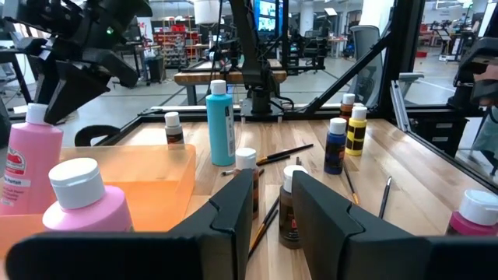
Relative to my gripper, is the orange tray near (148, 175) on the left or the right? left
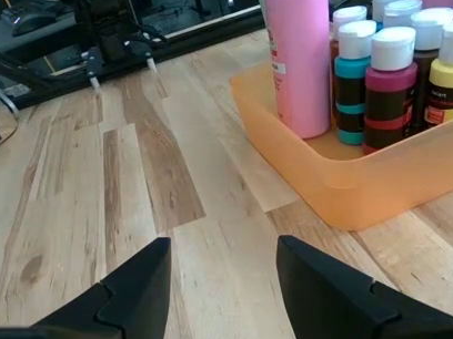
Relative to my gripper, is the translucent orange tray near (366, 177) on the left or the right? right
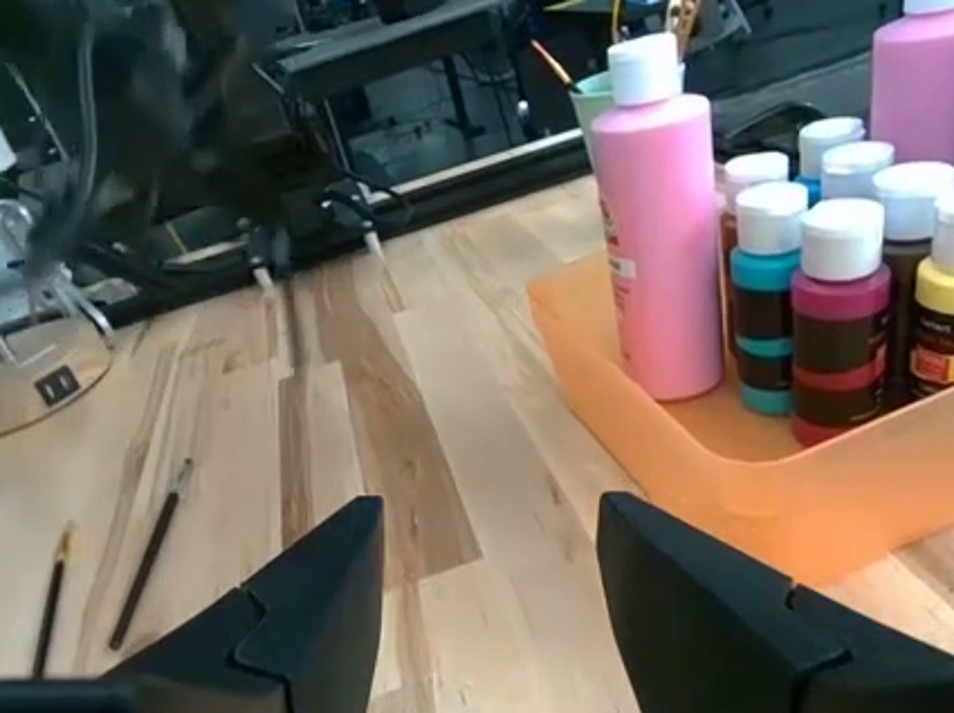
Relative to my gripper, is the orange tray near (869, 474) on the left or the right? right
